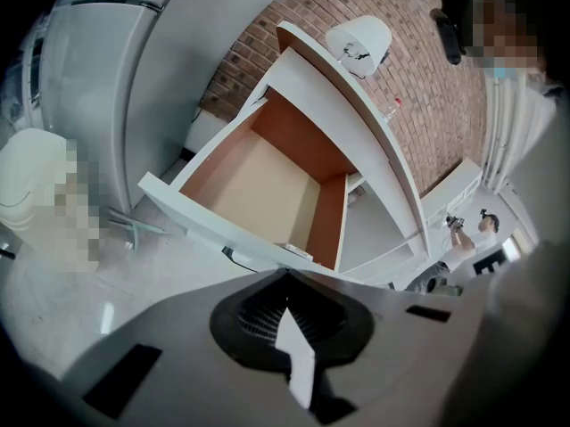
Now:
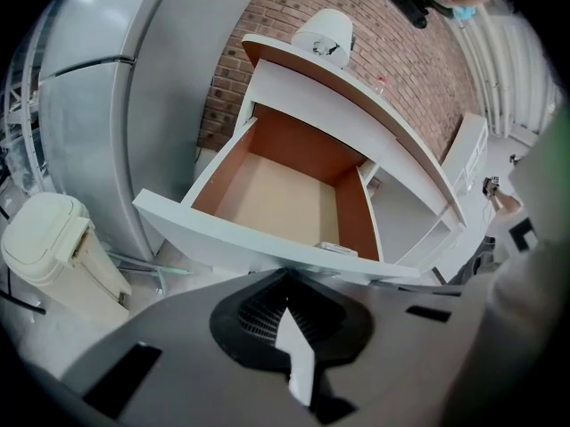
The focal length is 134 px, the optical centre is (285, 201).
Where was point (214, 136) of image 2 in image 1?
[218, 101]
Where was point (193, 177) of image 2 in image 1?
[186, 138]
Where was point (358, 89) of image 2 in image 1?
[368, 108]
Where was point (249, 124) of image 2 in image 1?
[257, 105]
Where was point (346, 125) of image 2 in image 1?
[347, 134]
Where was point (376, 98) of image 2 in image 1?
[381, 121]
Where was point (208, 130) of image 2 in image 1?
[214, 93]
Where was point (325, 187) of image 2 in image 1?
[312, 183]
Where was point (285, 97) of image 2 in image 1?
[299, 91]
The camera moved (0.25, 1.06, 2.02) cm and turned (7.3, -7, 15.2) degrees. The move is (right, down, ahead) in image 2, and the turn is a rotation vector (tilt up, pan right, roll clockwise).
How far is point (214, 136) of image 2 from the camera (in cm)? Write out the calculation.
In image 1: (218, 101)
Lens distortion: too large to triangulate
Depth by eye ≈ 70.0 cm
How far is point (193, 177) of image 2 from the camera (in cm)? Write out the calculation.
In image 1: (186, 138)
Lens distortion: too large to triangulate
Depth by eye ≈ 76.9 cm
